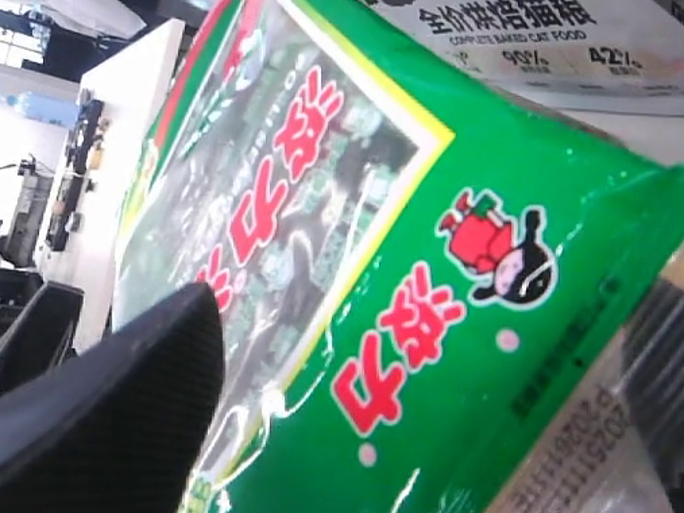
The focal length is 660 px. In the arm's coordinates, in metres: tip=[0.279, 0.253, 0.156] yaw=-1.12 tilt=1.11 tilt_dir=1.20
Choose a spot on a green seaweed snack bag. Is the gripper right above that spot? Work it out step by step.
Green seaweed snack bag: pixel (387, 235)
Spot straight below the gripper: (421, 367)
Error right in the image ≈ -0.001 m
Error up in the image ≈ 0.023 m
Image right, in the arm's axes = (cos(yaw), sin(yaw)) = (cos(-1.12), sin(-1.12)) = (0.436, -0.900)
Image up, in the arm's axes = (-sin(yaw), cos(yaw)) = (0.900, 0.436)
Move = error right × image right + error up × image up = -0.001 × (0.436, -0.900) + 0.023 × (0.900, 0.436) = (0.020, 0.011) m
Goal = tip + move = (0.279, 0.253) + (0.020, 0.011) = (0.299, 0.264) m
Length of the move = √(0.020² + 0.011²) = 0.023 m
Lined up (within 0.02 m)? 0.023 ≥ 0.02, so no
